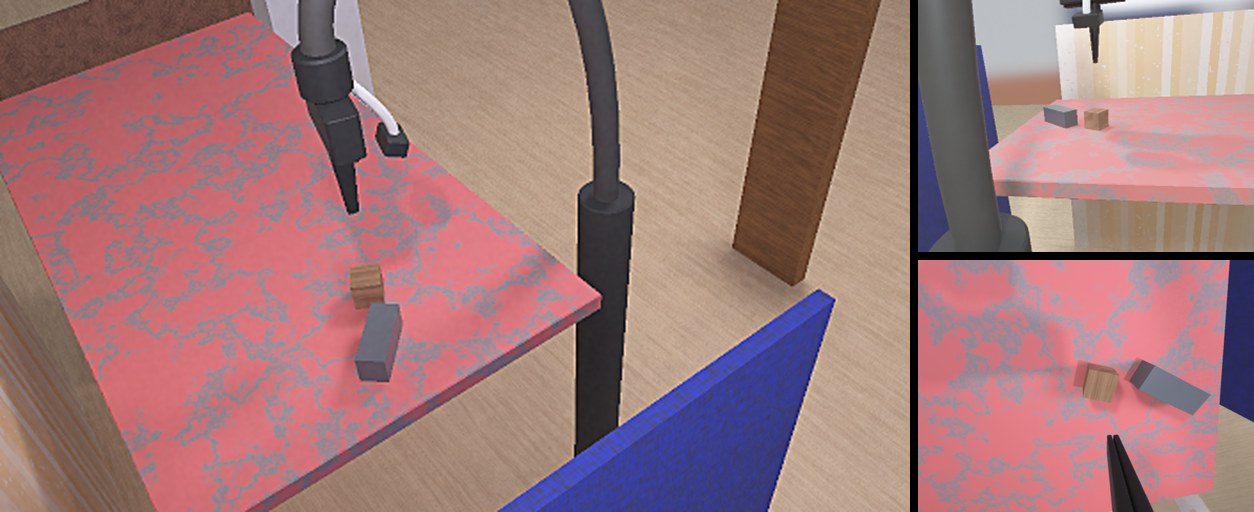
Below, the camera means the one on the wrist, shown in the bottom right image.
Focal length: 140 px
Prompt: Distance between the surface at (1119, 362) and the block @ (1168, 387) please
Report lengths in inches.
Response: 3.2 in

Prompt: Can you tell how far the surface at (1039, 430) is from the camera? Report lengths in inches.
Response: 10.8 in

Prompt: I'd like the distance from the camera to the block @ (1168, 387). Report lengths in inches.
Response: 7.9 in

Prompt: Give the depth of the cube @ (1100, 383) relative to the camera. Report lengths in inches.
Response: 7.7 in

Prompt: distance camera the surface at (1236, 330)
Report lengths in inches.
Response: 18.8 in

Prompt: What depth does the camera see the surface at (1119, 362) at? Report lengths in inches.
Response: 9.0 in

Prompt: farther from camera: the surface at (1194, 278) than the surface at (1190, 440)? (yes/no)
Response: no

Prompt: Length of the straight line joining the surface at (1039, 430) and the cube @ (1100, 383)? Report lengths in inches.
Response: 6.6 in

